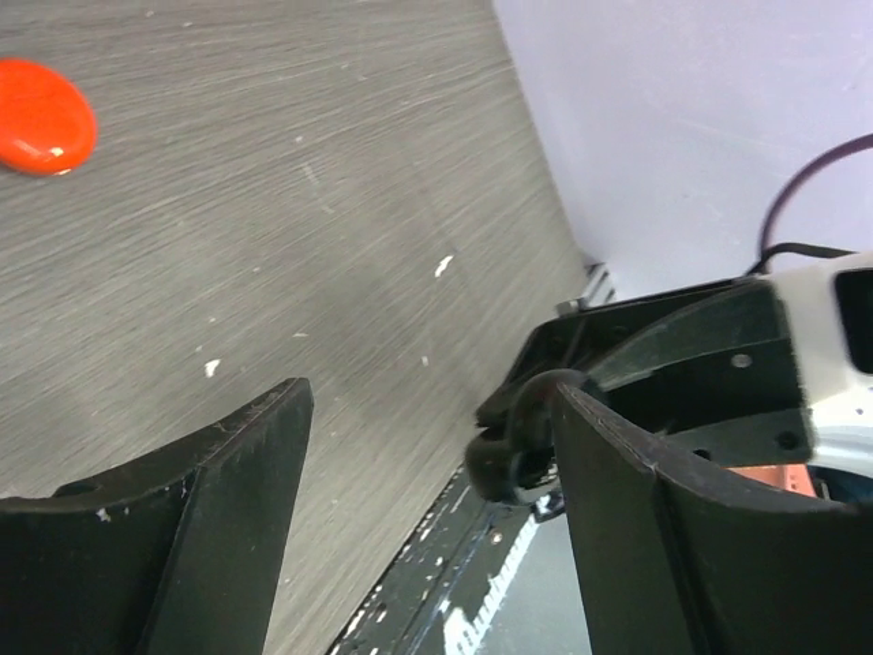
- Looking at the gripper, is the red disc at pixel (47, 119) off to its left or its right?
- Left, that's it.
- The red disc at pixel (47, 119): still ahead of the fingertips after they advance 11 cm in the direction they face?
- Yes.
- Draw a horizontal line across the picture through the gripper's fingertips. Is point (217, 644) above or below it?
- Point (217, 644) appears below the gripper's fingertips in the picture.
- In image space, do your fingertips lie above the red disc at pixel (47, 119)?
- No.
